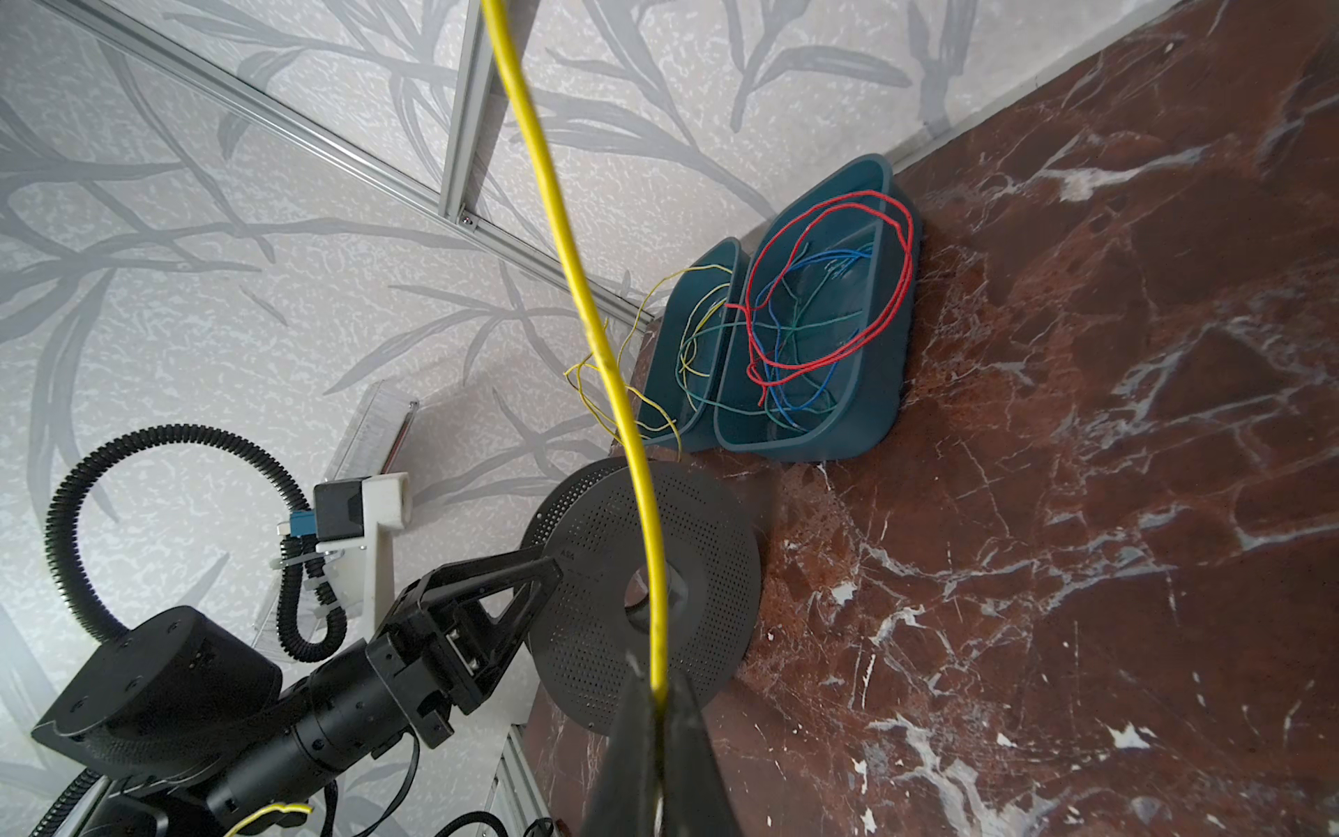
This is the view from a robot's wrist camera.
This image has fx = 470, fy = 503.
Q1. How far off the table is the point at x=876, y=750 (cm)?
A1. 0.0 cm

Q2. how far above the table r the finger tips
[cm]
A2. 24.6 cm

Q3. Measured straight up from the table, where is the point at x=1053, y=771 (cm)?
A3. 0.0 cm

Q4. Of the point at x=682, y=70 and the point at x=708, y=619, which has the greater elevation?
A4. the point at x=682, y=70

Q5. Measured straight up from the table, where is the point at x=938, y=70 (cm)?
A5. 3.4 cm

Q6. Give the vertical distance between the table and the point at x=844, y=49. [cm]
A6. 10.2 cm

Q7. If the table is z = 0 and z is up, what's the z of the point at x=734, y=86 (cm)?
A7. 15.3 cm

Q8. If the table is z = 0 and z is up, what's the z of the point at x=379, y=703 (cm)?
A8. 26.9 cm

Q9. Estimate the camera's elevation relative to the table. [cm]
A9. 30.2 cm

